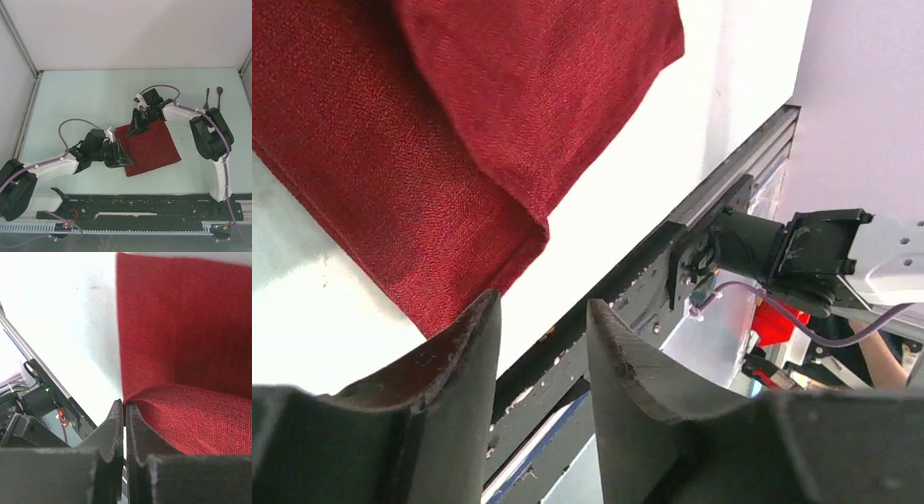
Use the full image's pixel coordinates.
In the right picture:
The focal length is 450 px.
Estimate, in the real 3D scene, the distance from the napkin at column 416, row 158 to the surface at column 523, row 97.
~60 mm
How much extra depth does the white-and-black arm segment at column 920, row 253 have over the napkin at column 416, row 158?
~196 mm
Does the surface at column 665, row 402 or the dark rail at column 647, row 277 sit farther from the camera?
the dark rail at column 647, row 277
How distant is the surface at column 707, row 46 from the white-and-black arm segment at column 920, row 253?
~222 mm
